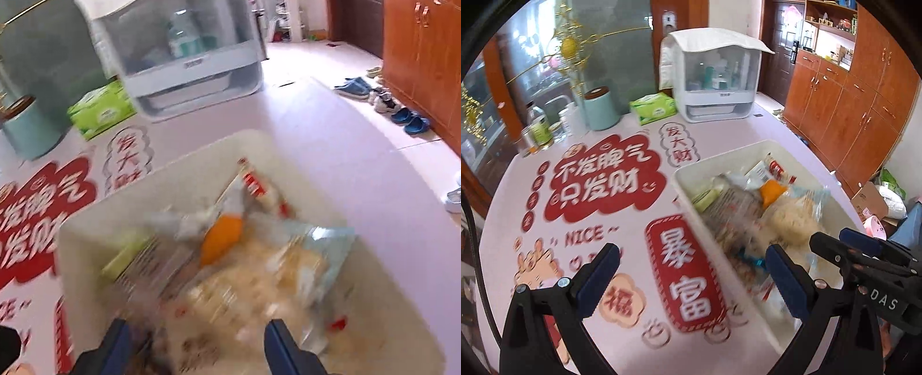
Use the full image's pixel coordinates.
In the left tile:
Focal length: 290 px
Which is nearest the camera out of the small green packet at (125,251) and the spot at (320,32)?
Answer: Looks like the small green packet at (125,251).
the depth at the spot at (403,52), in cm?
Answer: Looks like 147.5 centimetres.
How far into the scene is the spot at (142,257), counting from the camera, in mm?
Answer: 259 millimetres.
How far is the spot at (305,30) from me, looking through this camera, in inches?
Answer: Depth: 105.9 inches.
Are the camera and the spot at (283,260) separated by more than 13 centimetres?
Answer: yes
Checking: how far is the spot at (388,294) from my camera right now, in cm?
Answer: About 17.5 centimetres from the camera.
